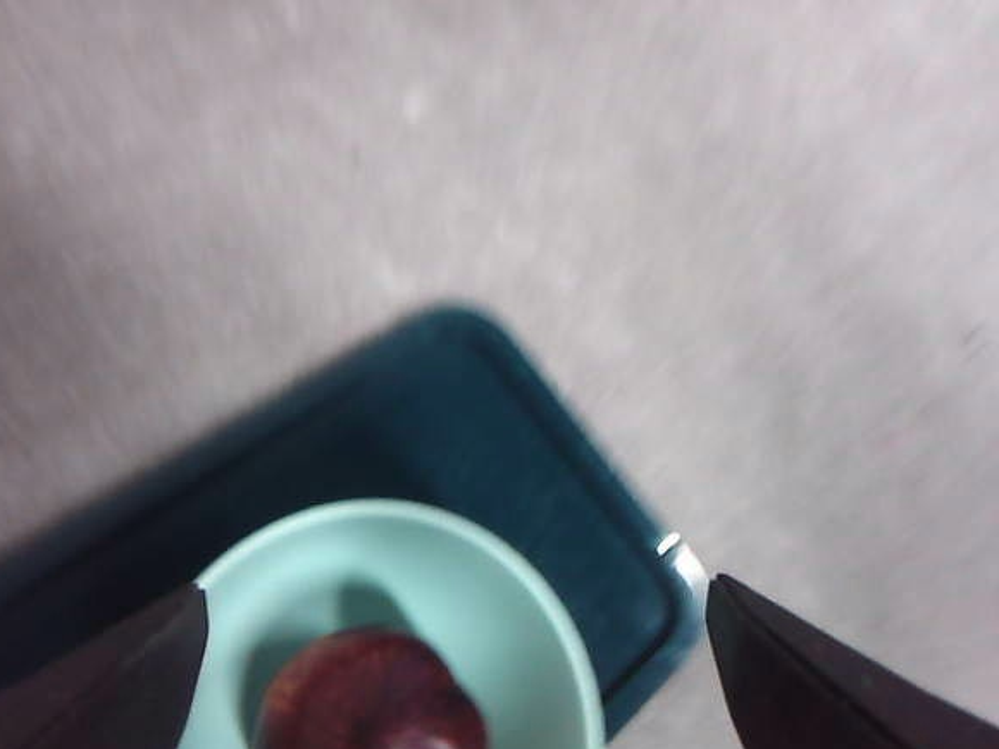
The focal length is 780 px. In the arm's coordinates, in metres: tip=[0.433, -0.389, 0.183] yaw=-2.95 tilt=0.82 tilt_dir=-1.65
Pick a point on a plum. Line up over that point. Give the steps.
Plum: at (371, 729)
Spot straight below the gripper: (367, 669)
Error right in the picture ~ 0.001 m
Error up in the picture ~ -0.015 m
Picture right, in the arm's axes = (cos(yaw), sin(yaw)) = (cos(-2.95), sin(-2.95)) = (-0.982, -0.190)
Picture up, in the arm's axes = (-sin(yaw), cos(yaw)) = (0.190, -0.982)
Move = error right * picture right + error up * picture up = 0.001 * (-0.982, -0.190) + (-0.015) * (0.190, -0.982) = (-0.004, 0.015) m
Goal = tip + move = (0.433, -0.389) + (-0.004, 0.015) = (0.429, -0.374) m
Length of the move = sqrt((-0.004)**2 + 0.015**2) = 0.016 m
Lined up before moving (within 0.02 m)? 0.016 < 0.02, so yes
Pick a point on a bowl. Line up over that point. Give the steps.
Bowl: at (552, 639)
Spot straight below the gripper: (367, 669)
Error right in the picture ~ 0.055 m
Error up in the picture ~ 0.011 m
Picture right, in the arm's axes = (cos(yaw), sin(yaw)) = (cos(-2.95), sin(-2.95)) = (-0.982, -0.190)
Picture up, in the arm's axes = (-sin(yaw), cos(yaw)) = (0.190, -0.982)
Move = error right * picture right + error up * picture up = 0.055 * (-0.982, -0.190) + 0.011 * (0.190, -0.982) = (-0.052, -0.021) m
Goal = tip + move = (0.433, -0.389) + (-0.052, -0.021) = (0.381, -0.410) m
Length of the move = sqrt((-0.052)**2 + (-0.021)**2) = 0.056 m
Lined up before moving (within 0.02 m)? 0.056 >= 0.02, so no
